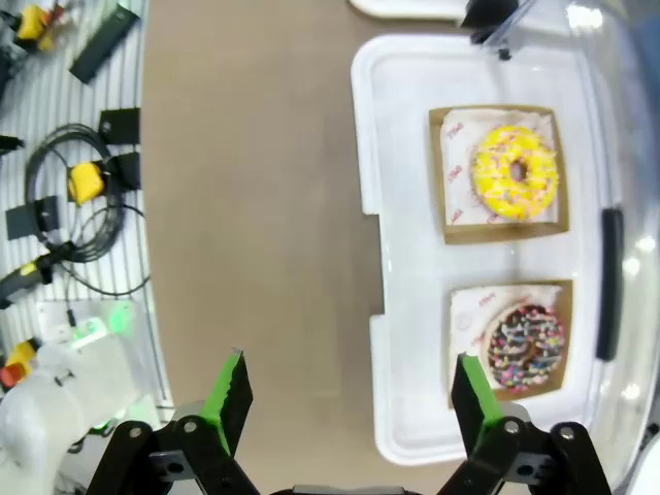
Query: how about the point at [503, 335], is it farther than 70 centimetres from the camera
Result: No
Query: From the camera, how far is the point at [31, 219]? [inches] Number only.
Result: 19.9
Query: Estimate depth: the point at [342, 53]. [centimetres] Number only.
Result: 35.6
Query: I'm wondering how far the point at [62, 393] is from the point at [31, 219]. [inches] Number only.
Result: 13.0
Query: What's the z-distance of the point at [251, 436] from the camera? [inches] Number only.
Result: 15.9
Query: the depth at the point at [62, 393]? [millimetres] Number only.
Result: 372
